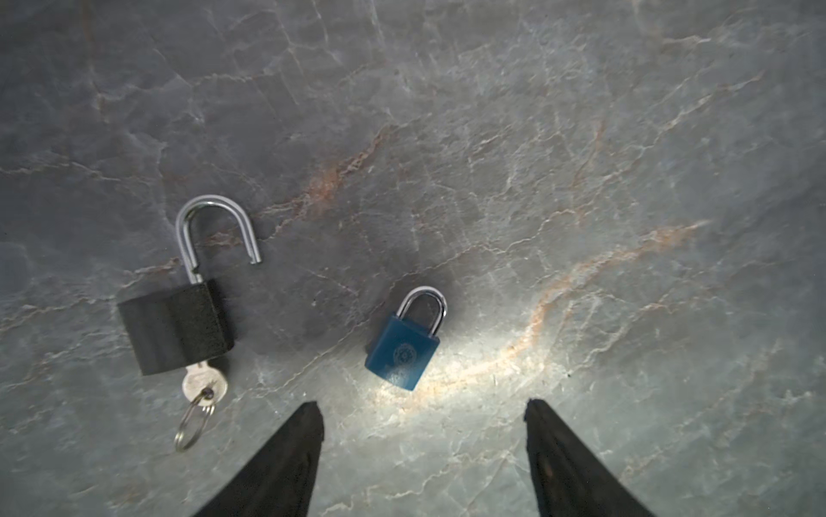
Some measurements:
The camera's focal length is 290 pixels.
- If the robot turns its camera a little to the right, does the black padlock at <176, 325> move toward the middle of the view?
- no
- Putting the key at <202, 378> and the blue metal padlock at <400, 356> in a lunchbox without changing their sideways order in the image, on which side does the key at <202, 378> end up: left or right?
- left
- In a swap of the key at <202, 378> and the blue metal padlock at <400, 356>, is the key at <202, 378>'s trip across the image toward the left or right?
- right
